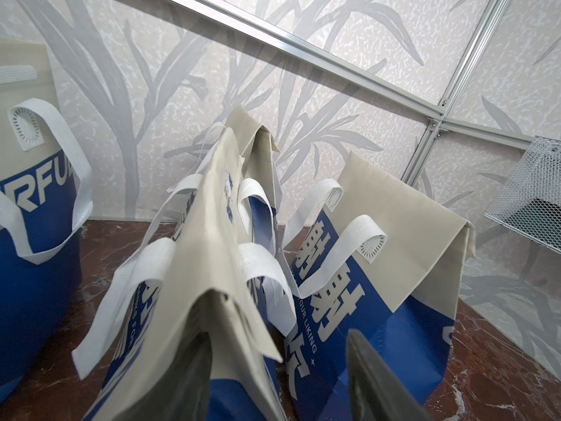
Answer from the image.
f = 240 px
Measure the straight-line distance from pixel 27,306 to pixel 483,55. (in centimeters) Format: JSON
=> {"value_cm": 103.3}
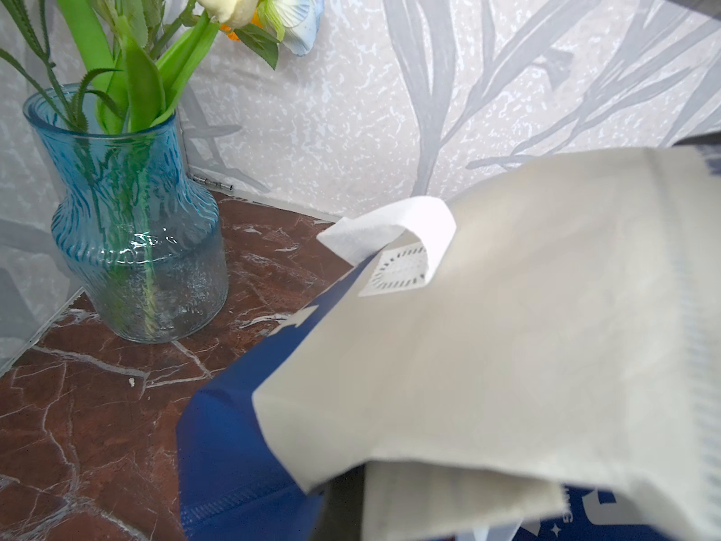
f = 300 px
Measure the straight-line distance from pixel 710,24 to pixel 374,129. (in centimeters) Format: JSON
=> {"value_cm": 39.3}
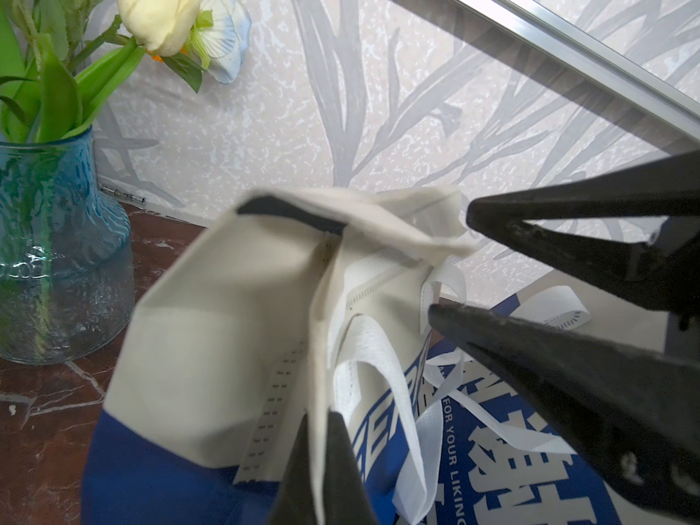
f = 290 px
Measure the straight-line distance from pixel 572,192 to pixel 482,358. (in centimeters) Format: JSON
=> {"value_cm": 5.7}
